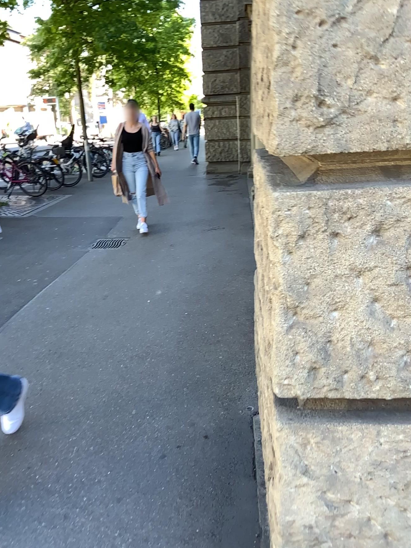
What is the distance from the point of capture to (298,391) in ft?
3.50

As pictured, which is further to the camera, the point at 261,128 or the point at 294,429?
the point at 261,128

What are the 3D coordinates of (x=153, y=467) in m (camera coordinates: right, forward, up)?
(-0.22, 2.11, -0.80)

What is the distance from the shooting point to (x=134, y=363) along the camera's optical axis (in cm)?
299

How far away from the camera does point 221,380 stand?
2755mm

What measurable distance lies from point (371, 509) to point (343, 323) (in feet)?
1.51

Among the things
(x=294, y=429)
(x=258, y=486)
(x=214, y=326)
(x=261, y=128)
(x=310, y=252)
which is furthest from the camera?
(x=214, y=326)

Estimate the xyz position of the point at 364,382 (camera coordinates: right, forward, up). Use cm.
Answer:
(33, 104, -22)

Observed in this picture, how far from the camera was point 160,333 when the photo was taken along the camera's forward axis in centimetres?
340

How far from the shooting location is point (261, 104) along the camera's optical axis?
1.22 m

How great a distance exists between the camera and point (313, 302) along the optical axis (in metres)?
1.00

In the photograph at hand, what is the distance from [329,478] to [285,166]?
27.7 inches

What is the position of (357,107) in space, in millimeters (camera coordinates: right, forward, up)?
(270, 892, 296)

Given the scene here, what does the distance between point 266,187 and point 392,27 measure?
40 cm

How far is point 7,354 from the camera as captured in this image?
3.17m

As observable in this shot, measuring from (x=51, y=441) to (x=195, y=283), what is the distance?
7.44 ft

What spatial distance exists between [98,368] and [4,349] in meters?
0.73

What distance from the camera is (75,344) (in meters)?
3.28

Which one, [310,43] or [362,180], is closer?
[310,43]

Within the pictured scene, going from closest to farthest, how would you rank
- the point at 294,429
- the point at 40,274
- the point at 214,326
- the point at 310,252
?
the point at 310,252
the point at 294,429
the point at 214,326
the point at 40,274

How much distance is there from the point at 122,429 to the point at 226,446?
19.5 inches

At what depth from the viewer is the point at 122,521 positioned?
1.83 metres
